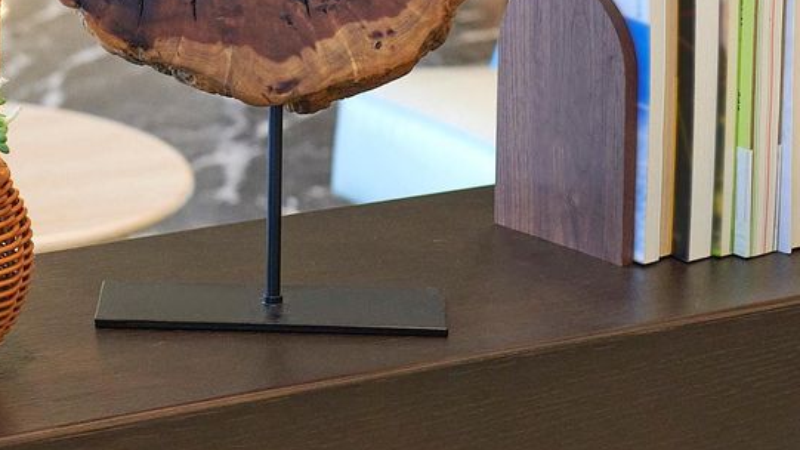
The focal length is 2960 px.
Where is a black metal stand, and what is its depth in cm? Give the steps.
Position in the image: (274, 299)
Edge pixels: (102, 287), (442, 299)
Span in the image = √((442 − 102)² + (299 − 287)²) = 340 px
True span ≈ 21.2 cm
Depth = focal length × true span ÷ span in the image = 2960 × 21.2 ÷ 340 = 184.6 cm
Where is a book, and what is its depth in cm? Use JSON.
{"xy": [723, 11], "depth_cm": 190.8}
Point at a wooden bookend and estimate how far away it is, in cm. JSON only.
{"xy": [568, 117], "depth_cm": 193.9}
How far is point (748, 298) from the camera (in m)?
1.876
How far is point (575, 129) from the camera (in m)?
1.936
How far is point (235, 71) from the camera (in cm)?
180.9
